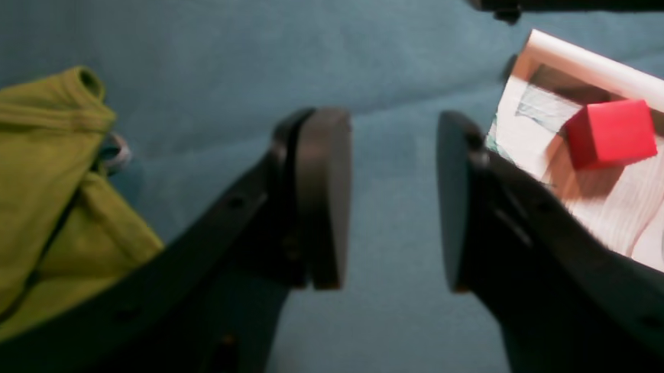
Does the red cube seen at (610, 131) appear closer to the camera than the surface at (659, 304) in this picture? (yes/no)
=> no
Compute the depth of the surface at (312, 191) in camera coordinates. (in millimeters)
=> 86 millimeters
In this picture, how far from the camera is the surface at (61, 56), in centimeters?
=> 26.9 centimeters
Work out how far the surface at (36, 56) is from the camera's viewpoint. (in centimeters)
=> 27.1 centimeters
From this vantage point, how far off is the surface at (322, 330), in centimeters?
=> 22.4 centimeters
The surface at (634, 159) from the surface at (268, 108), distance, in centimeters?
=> 19.8 centimeters
